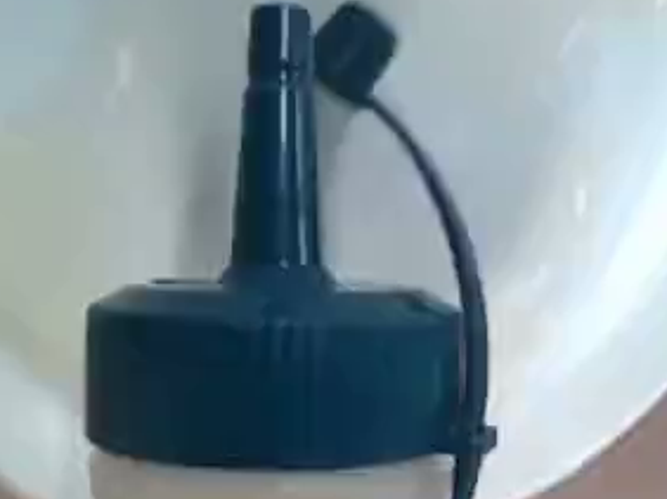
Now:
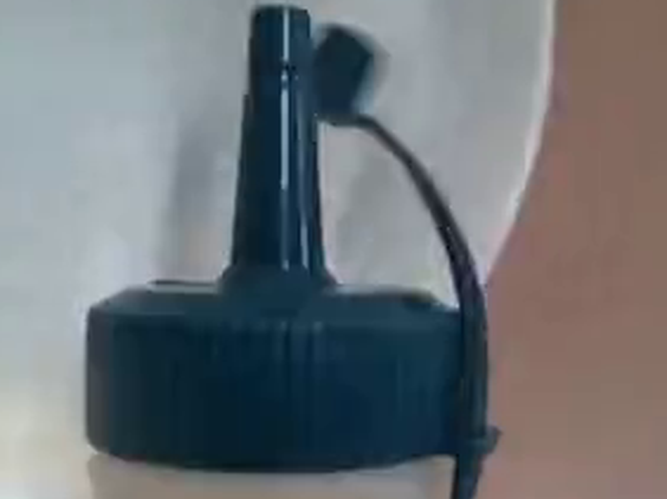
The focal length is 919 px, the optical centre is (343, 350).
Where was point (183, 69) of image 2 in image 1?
[490, 112]
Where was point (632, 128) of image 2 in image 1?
out of view
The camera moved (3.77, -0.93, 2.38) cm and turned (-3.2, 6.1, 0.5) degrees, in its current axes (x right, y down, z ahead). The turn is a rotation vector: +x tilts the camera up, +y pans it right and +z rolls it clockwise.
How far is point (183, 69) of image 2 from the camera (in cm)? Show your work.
Same point in image 1: (490, 112)
Lens distortion: small
With the camera's turn undone = (490, 112) rotated by (3.2, -6.1, -0.5) degrees = (390, 58)
Shift in x = 390 - 183 = 207 px
Pixels from centre = 390 - 343 = 47 px
Depth = (focal length * move right - pixels from centre * move ahead) / shift = (919 * 3.77 - 47 * 2.38) / 207 = (3464.63 - 111.86) / 207 = 3352.77 / 207 = 16.2 cm
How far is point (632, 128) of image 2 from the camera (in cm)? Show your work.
Same point in image 1: out of view, so can't triangulate
Depth by eye ~ 21.5 cm
